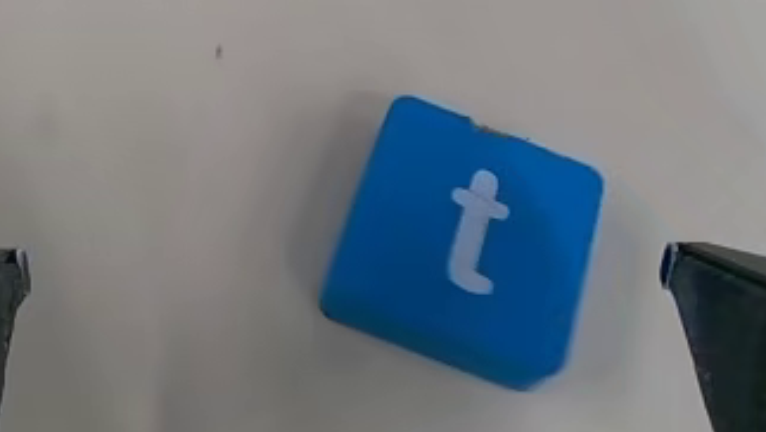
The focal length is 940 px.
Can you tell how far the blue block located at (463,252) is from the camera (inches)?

I'd say 5 in.

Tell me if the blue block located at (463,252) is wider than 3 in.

no

